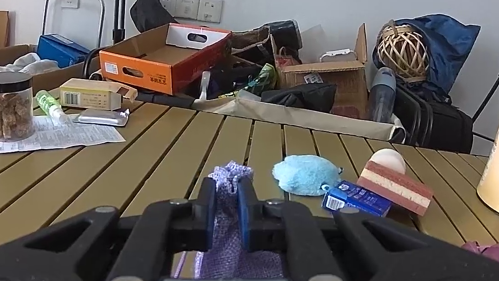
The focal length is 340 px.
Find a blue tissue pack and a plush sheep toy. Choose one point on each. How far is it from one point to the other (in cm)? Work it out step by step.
Blue tissue pack: pixel (347, 193), depth ≈ 38.4 cm
Plush sheep toy: pixel (298, 175), depth ≈ 41.4 cm
Difference in the image plane ≈ 5.8 cm
Depth difference = 41.4 - 38.4 = 3.0 cm
Straight-line distance = √(difference in the image plane² + depth difference²) = √(5.8² + 3.0²) = 6.5 cm
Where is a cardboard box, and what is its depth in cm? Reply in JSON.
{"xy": [347, 74], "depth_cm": 82.7}
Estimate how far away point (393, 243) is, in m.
0.075
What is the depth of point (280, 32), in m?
1.039
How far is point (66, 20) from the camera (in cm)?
128.4
